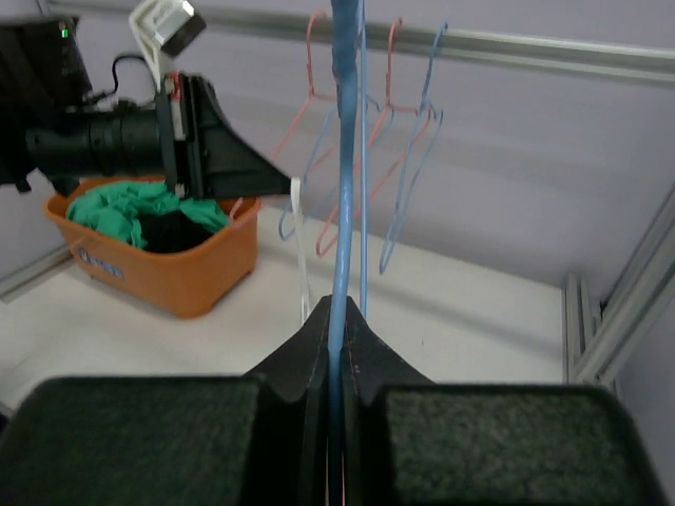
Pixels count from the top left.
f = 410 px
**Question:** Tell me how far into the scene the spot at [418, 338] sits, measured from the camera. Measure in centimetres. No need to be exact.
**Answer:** Approx. 77 cm.

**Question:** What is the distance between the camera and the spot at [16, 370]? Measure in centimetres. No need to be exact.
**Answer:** Approx. 68 cm.

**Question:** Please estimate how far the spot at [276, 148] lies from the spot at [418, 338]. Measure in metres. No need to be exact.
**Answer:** Approx. 0.60 m.

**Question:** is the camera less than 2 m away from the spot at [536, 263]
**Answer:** Yes.

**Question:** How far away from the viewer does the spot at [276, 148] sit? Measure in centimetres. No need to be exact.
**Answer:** Approx. 105 cm.

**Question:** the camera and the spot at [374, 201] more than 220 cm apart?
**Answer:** No.

